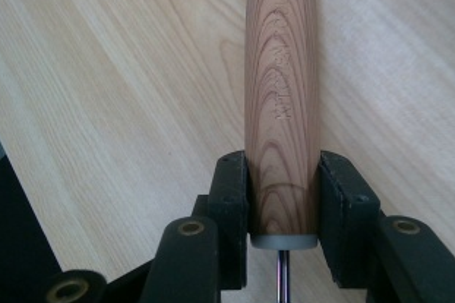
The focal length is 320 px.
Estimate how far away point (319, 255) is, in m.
0.111
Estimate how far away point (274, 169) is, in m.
0.091
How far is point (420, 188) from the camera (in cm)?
10.7
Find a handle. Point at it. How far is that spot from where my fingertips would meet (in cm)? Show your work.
Where the fingertips would meet: pixel (287, 186), depth: about 11.2 cm
Handle: pixel (281, 150), depth: about 9.1 cm
Ahead = object depth - fingertip depth = 9.1 - 11.2 = -2.1 cm
Right of the fingertips: about -0.3 cm
Down from the fingertips: about -1.2 cm
Distance = sqrt(ahead^2 + right^2 + down^2) = sqrt((-2.1)^2 + (-0.3)^2 + (-1.2)^2) = 2.4 cm
